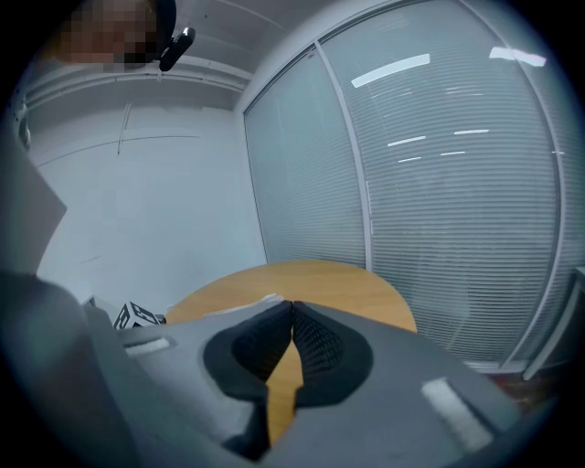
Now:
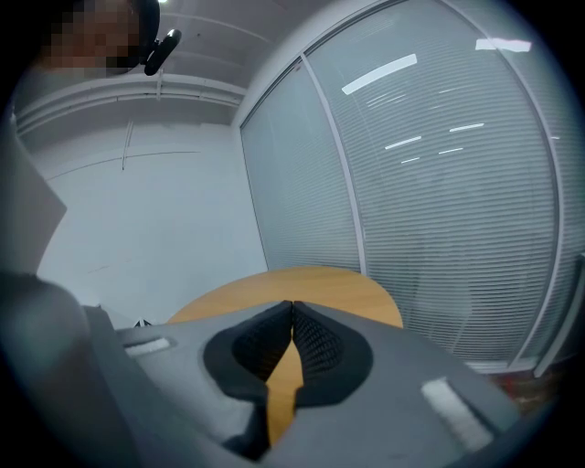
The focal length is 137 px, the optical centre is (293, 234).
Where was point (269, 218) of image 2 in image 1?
[270, 209]
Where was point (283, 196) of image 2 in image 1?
[287, 186]
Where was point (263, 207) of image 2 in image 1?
[264, 198]
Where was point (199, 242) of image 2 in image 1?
[196, 231]
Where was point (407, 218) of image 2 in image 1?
[414, 218]
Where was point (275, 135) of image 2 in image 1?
[281, 123]
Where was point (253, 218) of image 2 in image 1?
[253, 208]
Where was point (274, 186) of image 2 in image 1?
[278, 175]
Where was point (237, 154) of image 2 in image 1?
[238, 141]
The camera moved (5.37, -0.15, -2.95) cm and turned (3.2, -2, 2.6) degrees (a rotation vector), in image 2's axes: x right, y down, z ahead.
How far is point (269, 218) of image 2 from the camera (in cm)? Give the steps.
Match in image 1: (270, 209)
Lens distortion: small
Corrected for the turn = (270, 209) rotated by (-3.2, 2, -2.6) degrees = (274, 218)
Shift in x = 274 - 269 = 5 px, too small to triangulate
Depth by eye ≈ 135.3 cm
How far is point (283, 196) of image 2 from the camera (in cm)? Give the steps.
Match in image 1: (287, 186)
Lens distortion: small
Corrected for the turn = (287, 186) rotated by (-3.2, 2, -2.6) degrees = (290, 195)
Shift in x = 290 - 283 = 7 px, too small to triangulate
Depth by eye ≈ 113.6 cm
